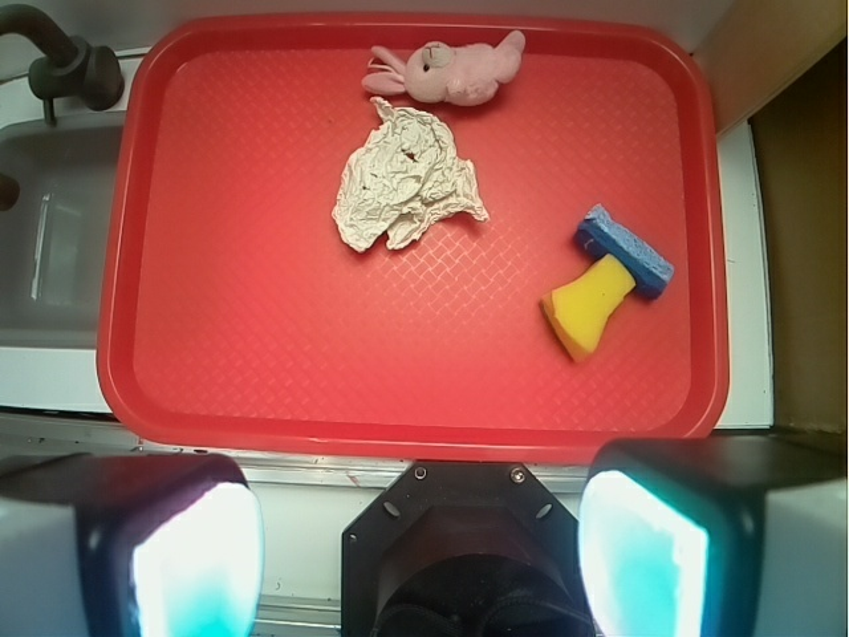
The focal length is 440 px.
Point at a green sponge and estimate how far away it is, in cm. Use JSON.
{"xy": [589, 307], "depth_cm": 25.7}
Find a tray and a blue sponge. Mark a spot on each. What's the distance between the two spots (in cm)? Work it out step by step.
Tray: pixel (265, 360), depth ≈ 28.5 cm
Blue sponge: pixel (625, 251), depth ≈ 25.9 cm
Difference in the image plane ≈ 23.3 cm
Depth difference = 28.5 − 25.9 = 2.6 cm
Distance = √(difference in the image plane² + depth difference²) = √(23.3² + 2.6²) = 23.4 cm
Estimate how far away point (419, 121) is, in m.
0.29
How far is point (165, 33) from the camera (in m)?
0.31
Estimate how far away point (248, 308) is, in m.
0.29
